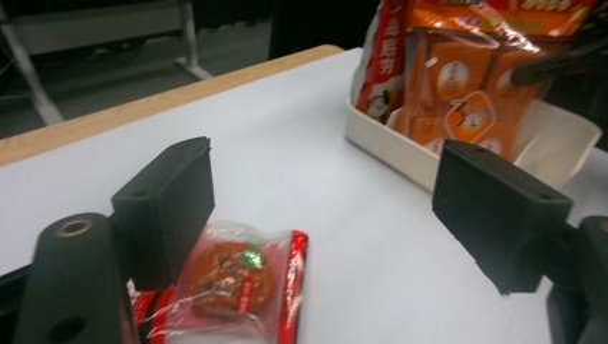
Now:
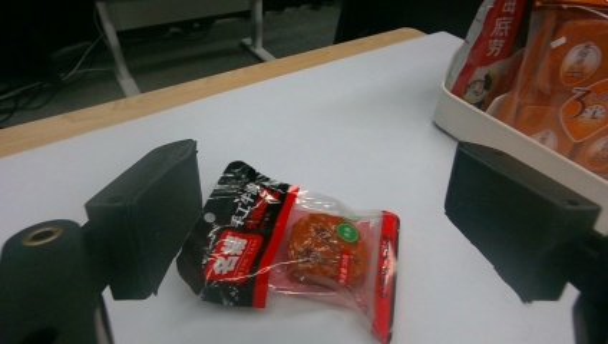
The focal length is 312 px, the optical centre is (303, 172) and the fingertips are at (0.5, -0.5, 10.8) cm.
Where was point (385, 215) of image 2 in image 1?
[294, 235]
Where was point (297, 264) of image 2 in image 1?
[197, 299]
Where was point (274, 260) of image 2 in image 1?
[172, 298]
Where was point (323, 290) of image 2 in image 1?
[224, 322]
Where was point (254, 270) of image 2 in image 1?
[150, 312]
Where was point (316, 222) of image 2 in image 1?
[220, 252]
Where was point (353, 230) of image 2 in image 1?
[258, 255]
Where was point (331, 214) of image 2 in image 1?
[238, 241]
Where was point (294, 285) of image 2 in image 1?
[195, 321]
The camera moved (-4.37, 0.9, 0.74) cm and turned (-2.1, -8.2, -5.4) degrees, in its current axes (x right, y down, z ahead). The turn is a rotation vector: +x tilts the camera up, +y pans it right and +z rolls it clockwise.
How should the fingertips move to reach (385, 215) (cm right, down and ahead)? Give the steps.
In image 1: (294, 235)
Lens distortion: small
Corrected for the turn = (294, 235) rotated by (2.1, 8.2, 5.4) degrees = (333, 224)
Disparity in x = 333 − 385 = -52 px
Pixels from centre = 333 − 303 = 30 px
Depth = (focal length × move right − pixels from centre × move ahead) ÷ disparity = (312 × (-4.37) − 30 × 0.74) ÷ (-52) = (-1363.44 − 22.2) ÷ (-52) = -1385.64 ÷ (-52) = 26.6 cm
Right of the camera = (x − centre x) × depth ÷ focal length = (385 − 303) × 26.6 ÷ 312 = 7.0 cm
Down from the camera = (y − centre y) × depth ÷ focal length = (215 − 172) × 26.6 ÷ 312 = 3.7 cm
Offset = (right, down, depth) − fingertips = (7.0, 3.7, 26.6) − (0.5, -0.5, 10.8) = (6.5, 4.2, 15.8) cm
Between the fingers? no
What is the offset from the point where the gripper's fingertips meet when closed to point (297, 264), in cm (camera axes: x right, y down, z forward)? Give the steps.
In image 1: (197, 299)
Lens distortion: small
Corrected for the turn = (197, 299) rotated by (2.1, 8.2, 5.4) degrees = (236, 273)
Disparity in x = 236 − 297 = -61 px
Pixels from centre = 236 − 303 = -67 px
Depth = (focal length × move right − pixels from centre × move ahead) ÷ disparity = (312 × (-4.37) − (-67) × 0.74) ÷ (-61) = (-1363.44 − (-49.58)) ÷ (-61) = -1313.86 ÷ (-61) = 21.5 cm
Right of the camera = (x − centre x) × depth ÷ focal length = (297 − 303) × 21.5 ÷ 312 = -0.4 cm
Down from the camera = (y − centre y) × depth ÷ focal length = (264 − 172) × 21.5 ÷ 312 = 6.3 cm
Offset = (right, down, depth) − fingertips = (-0.4, 6.3, 21.5) − (0.5, -0.5, 10.8) = (-0.9, 6.8, 10.7) cm
Between the fingers? no
